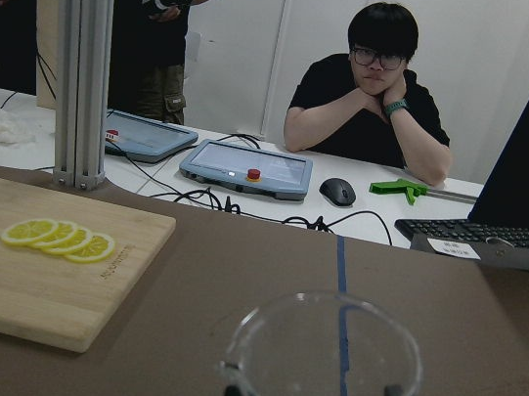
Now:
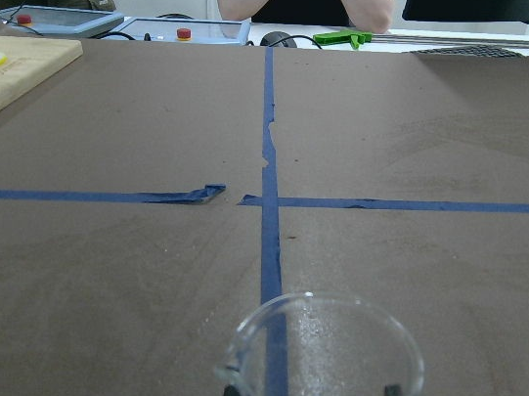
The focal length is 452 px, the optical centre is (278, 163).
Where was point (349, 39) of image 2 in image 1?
[404, 190]
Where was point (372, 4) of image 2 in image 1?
[430, 157]
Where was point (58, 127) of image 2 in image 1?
[159, 353]
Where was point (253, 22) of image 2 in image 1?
[314, 152]
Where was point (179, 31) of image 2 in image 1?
[250, 172]
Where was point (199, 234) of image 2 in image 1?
out of view
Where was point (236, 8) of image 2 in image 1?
[300, 138]
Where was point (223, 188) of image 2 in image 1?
out of view
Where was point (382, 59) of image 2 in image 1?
[447, 268]
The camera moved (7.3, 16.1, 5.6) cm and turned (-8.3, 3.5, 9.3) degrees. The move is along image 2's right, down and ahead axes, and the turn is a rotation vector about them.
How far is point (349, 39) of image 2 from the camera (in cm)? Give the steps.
Match in image 1: (404, 190)
Lens distortion: small
Corrected for the turn = (404, 190) rotated by (8.3, -3.5, -9.3) degrees = (373, 106)
Disparity in y = 106 - 39 = 67 px
Pixels from centre = 106 - 163 = -57 px
Depth = (focal length * move down - pixels from centre * move ahead) / disparity = (452 * 16.1 - (-57) * 5.6) / 67 = (7277.2 - (-319.2)) / 67 = 7596.4 / 67 = 113.4 cm
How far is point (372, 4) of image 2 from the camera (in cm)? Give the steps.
Match in image 1: (430, 157)
Lens distortion: small
Corrected for the turn = (430, 157) rotated by (8.3, -3.5, -9.3) degrees = (394, 70)
Disparity in y = 70 - 4 = 66 px
Pixels from centre = 70 - 163 = -93 px
Depth = (focal length * move down - pixels from centre * move ahead) / disparity = (452 * 16.1 - (-93) * 5.6) / 66 = (7277.2 - (-520.8)) / 66 = 7798 / 66 = 118.2 cm
